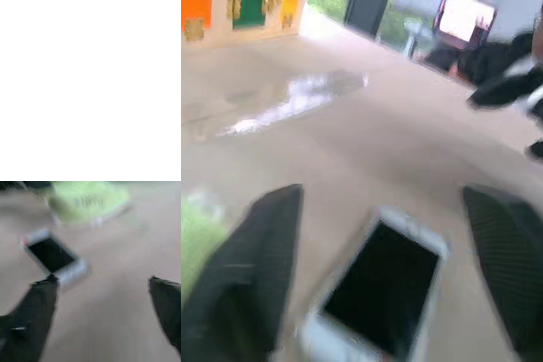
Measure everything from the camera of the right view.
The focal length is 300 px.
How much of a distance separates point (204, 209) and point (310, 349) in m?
0.096

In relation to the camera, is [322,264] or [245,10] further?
[245,10]

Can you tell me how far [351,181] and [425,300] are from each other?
4.26 inches

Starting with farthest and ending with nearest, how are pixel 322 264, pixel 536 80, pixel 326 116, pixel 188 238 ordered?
pixel 326 116 → pixel 536 80 → pixel 322 264 → pixel 188 238

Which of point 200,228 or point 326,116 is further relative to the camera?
point 326,116

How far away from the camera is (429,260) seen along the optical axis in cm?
19.8

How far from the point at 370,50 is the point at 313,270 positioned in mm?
553

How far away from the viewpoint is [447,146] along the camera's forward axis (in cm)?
35.3

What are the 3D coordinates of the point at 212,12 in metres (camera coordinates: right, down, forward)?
(-0.160, -0.180, 0.311)

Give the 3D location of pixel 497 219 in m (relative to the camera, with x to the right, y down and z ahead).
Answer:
(0.036, 0.010, 0.080)

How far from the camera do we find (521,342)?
6.9 cm

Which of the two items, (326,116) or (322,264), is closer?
(322,264)

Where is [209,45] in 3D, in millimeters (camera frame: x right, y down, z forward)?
(-172, -155, 331)

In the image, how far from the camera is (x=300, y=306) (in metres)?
0.145

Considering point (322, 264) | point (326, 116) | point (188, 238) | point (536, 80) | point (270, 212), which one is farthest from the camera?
point (326, 116)

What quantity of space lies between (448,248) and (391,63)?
18.78 inches

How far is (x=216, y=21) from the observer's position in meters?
0.323

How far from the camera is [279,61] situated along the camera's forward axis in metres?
0.382

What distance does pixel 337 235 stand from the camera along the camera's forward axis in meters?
0.192

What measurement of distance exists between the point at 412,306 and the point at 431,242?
5.8 centimetres

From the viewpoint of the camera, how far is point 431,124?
391 mm

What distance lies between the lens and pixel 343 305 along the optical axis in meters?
0.152
